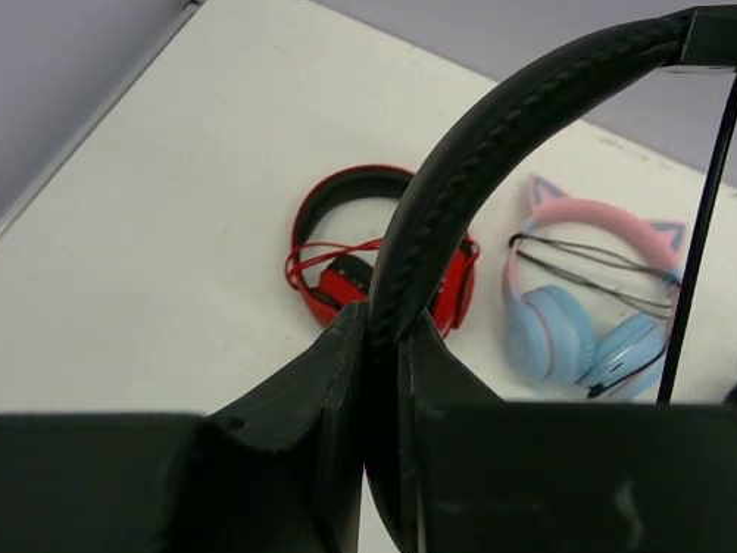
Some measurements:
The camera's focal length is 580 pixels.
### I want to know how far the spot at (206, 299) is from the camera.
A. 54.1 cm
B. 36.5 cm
A

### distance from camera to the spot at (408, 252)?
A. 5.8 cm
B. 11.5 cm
B

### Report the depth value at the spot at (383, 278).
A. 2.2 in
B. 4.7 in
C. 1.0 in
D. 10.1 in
B

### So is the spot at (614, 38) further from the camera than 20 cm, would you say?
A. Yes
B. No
B

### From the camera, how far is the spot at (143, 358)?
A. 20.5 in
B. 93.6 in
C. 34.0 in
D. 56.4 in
A

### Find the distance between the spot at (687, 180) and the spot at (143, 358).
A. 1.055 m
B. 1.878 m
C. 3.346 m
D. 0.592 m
D

